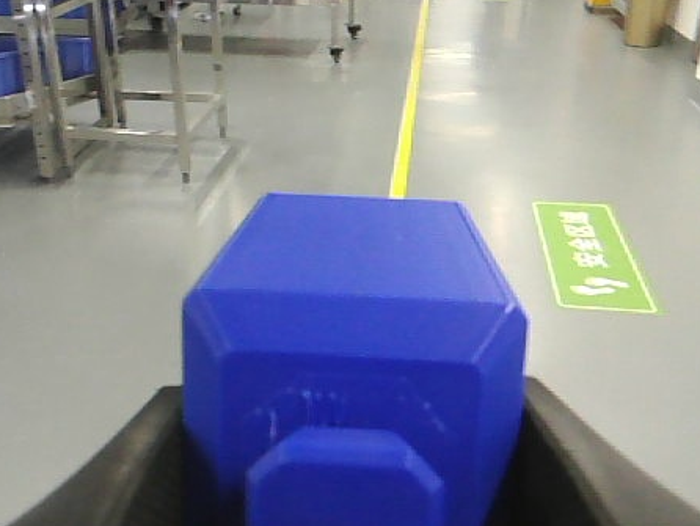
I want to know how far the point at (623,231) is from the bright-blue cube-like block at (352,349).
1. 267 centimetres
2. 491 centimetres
1.
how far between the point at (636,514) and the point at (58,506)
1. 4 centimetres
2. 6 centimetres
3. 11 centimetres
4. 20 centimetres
2.
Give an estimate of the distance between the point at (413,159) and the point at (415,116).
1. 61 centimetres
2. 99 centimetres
1.
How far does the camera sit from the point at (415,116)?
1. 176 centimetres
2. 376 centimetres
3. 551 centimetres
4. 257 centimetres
2.
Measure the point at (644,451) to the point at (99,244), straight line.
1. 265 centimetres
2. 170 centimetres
2.
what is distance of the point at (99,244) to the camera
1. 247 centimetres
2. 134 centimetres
1.
